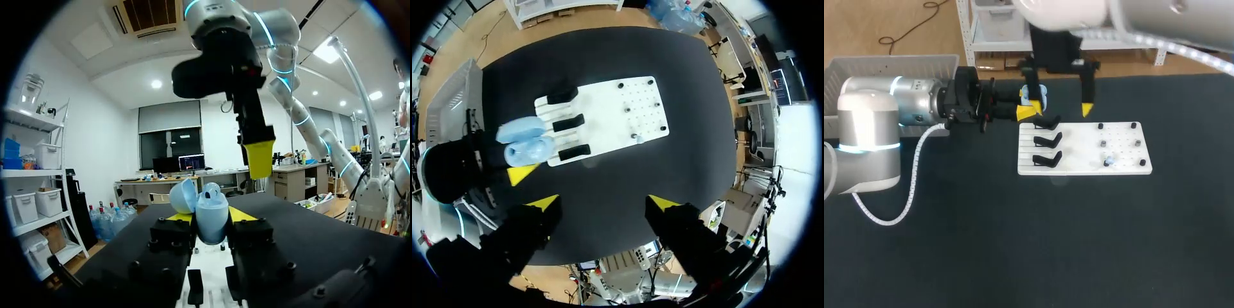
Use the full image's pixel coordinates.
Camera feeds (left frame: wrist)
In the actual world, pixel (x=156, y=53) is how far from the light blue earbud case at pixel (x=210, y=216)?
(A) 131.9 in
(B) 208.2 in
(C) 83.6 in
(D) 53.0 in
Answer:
C
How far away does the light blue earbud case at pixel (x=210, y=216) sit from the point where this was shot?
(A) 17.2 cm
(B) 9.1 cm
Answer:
B
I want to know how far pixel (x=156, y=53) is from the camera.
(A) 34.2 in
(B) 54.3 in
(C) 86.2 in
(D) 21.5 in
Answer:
B
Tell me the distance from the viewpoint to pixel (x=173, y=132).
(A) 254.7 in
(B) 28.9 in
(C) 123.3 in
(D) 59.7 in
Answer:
C
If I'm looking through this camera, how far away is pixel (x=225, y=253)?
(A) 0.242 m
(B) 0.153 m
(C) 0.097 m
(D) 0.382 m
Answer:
A
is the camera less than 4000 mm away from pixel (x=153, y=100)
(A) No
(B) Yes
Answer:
B
